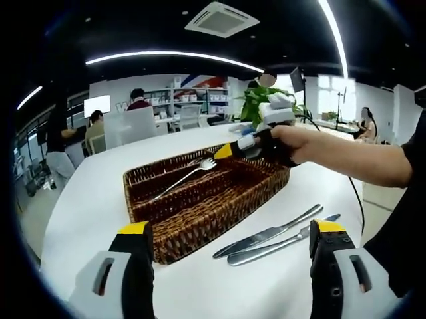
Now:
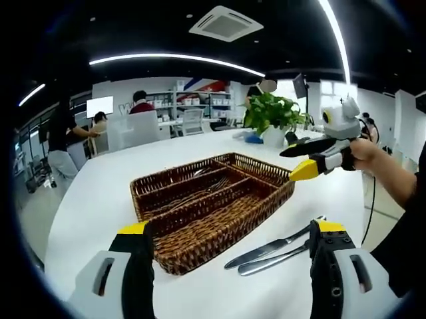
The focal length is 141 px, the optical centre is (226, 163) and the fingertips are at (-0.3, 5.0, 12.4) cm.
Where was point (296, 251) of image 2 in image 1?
[291, 240]
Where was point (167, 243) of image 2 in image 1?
[156, 232]
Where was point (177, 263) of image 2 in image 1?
[162, 250]
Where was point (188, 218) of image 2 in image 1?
[178, 207]
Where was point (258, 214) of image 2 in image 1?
[250, 201]
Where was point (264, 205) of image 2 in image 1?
[256, 191]
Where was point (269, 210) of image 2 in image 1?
[262, 197]
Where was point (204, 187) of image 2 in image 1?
[196, 176]
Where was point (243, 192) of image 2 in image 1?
[236, 180]
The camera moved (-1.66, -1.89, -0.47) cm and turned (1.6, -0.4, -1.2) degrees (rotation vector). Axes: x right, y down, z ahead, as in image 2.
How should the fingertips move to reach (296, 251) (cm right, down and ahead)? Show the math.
Same point in image 1: (291, 240)
Lens distortion: too large to triangulate
Depth: about 17.4 cm
Right of the camera: about 11.4 cm
Down from the camera: about 14.2 cm
Offset = (right, down, depth) - fingertips = (11.4, 14.2, 17.4) - (-0.3, 5.0, 12.4) = (11.7, 9.2, 5.0) cm
Between the fingers? no
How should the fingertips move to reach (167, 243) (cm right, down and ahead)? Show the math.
Same point in image 1: (156, 232)
Lens distortion: too large to triangulate
Depth: about 19.0 cm
Right of the camera: about -9.8 cm
Down from the camera: about 13.2 cm
Offset = (right, down, depth) - fingertips = (-9.8, 13.2, 19.0) - (-0.3, 5.0, 12.4) = (-9.5, 8.2, 6.6) cm
Between the fingers? no
